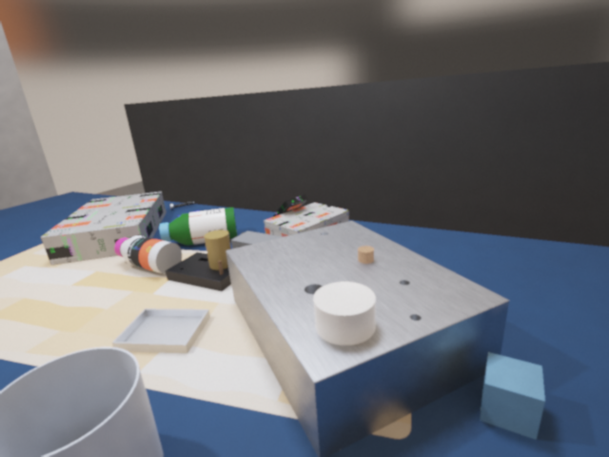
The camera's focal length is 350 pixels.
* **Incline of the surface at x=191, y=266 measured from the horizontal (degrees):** 0 deg
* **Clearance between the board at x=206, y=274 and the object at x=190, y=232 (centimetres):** 4.9 cm
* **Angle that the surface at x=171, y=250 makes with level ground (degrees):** 90 deg
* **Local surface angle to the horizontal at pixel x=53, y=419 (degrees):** 89 deg
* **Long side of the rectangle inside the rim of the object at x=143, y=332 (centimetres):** 7.1 cm
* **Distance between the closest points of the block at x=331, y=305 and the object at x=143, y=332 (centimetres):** 3.1 cm
